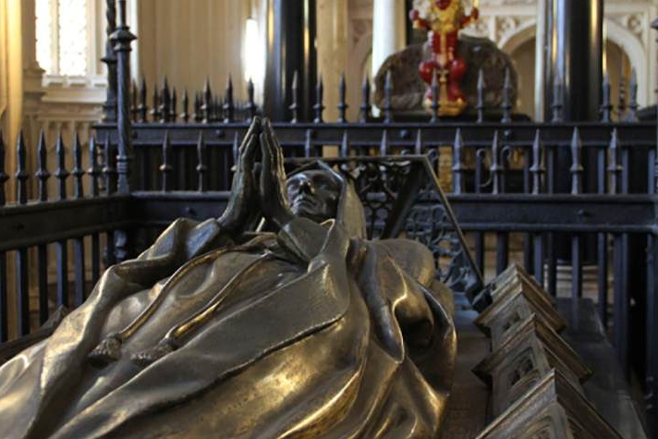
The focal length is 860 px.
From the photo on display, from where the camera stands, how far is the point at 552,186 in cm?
580

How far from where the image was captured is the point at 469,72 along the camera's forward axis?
9.32m

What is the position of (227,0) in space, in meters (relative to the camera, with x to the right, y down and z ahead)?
(-1.21, -2.61, 10.18)

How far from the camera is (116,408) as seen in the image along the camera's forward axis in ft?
4.48

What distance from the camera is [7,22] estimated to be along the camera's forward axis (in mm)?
7427

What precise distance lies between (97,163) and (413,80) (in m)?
5.88

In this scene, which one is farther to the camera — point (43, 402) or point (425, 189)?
point (425, 189)

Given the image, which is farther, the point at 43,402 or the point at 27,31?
the point at 27,31

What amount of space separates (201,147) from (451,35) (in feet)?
17.4

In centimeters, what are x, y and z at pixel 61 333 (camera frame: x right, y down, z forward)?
(-51, 22, 166)

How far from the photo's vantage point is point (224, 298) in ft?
5.91

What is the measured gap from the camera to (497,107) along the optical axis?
868 centimetres

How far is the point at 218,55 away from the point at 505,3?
7681mm

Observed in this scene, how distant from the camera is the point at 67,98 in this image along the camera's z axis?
352 inches

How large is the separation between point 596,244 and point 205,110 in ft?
9.91

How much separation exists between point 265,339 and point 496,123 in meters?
3.99

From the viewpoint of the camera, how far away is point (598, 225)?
13.9 ft

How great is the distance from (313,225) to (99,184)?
99.3 inches

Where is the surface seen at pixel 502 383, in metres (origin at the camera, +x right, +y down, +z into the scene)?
(0.42, 0.39, 2.11)

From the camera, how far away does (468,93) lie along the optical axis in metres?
9.35

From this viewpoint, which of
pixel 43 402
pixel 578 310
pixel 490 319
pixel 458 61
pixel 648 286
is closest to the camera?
pixel 43 402

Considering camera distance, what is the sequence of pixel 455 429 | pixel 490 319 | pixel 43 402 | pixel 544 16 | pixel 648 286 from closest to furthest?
pixel 43 402
pixel 455 429
pixel 490 319
pixel 648 286
pixel 544 16
